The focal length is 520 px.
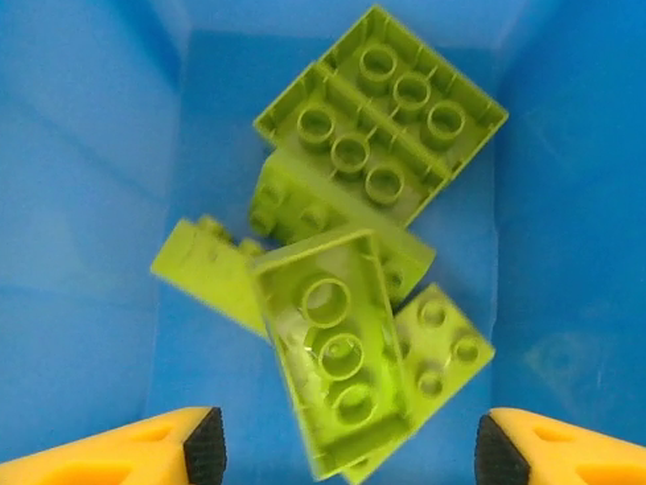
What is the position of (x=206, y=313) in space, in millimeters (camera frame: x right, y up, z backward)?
(-43, -26, -195)

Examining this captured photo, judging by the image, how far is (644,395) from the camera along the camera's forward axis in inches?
3.93

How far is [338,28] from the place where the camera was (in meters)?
0.200

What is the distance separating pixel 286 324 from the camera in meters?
0.152

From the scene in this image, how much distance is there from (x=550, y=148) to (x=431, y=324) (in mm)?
67

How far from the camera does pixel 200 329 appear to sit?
194 mm

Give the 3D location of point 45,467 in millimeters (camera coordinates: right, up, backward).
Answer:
(-36, -29, -69)

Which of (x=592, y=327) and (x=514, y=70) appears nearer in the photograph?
(x=592, y=327)

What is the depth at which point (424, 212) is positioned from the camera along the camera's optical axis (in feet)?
0.645

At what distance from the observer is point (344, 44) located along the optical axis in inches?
7.22

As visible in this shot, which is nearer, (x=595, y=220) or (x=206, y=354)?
(x=595, y=220)

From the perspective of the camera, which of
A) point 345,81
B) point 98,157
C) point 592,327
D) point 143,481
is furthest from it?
point 345,81

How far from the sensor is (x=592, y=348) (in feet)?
0.396

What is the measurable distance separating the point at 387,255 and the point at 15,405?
106mm

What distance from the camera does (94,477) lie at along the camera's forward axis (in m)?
0.072

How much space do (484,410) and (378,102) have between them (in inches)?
4.64

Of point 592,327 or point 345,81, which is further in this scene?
point 345,81

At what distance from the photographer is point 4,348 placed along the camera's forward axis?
0.361 ft

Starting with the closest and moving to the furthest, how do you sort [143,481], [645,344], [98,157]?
[143,481], [645,344], [98,157]

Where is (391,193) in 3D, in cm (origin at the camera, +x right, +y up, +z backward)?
(2.4, 1.7, -18.0)

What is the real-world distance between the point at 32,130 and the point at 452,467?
0.167m

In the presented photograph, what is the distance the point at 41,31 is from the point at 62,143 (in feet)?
0.083
